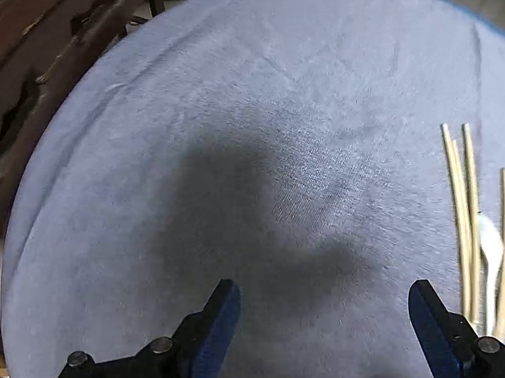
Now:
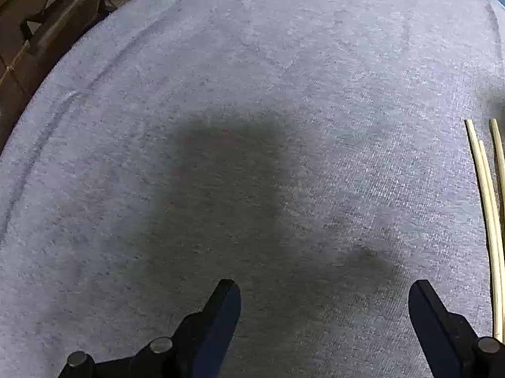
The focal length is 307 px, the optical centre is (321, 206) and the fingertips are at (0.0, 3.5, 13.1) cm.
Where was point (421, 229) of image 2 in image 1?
[399, 203]
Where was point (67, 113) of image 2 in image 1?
[112, 100]
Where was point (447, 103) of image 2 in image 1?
[427, 111]
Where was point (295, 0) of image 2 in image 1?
[305, 23]
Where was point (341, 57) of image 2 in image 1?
[341, 72]
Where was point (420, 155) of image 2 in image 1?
[401, 149]
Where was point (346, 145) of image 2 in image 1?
[341, 138]
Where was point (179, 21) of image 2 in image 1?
[210, 34]
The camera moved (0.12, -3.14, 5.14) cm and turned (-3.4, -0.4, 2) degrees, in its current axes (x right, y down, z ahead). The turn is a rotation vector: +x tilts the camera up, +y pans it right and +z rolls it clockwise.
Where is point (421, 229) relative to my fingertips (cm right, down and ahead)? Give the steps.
Match in image 1: (399, 203)
Lens distortion: small
Without the rotation = (399, 203) rotated by (3.4, 0.4, -2) degrees = (401, 182)
Disparity in y = 182 - 229 = -47 px
Pixels from centre = 182 - 206 = -24 px
Depth = (focal length · move down - pixels from centre · move ahead) / disparity = (307 · (-3.14) - (-24) · 5.14) / (-47) = (-963.98 - (-123.36)) / (-47) = -840.62 / (-47) = 17.9 cm
Right of the camera ≈ 6.0 cm
Down from the camera ≈ 1.4 cm
From the fingertips = (right, down, depth) - fingertips = (6.0, 1.4, 17.9) - (0.0, 3.5, 13.1) = (6.0, -2.1, 4.8) cm
Between the fingers? no
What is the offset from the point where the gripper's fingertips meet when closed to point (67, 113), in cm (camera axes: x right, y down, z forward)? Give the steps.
Match in image 1: (112, 100)
Lens distortion: too large to triangulate
Estimated depth ≈ 16.3 cm
Right of the camera ≈ -19.2 cm
Down from the camera ≈ -7.1 cm
From the fingertips = (right, down, depth) - fingertips = (-19.2, -7.1, 16.3) - (0.0, 3.5, 13.1) = (-19.2, -10.6, 3.2) cm
Between the fingers? no
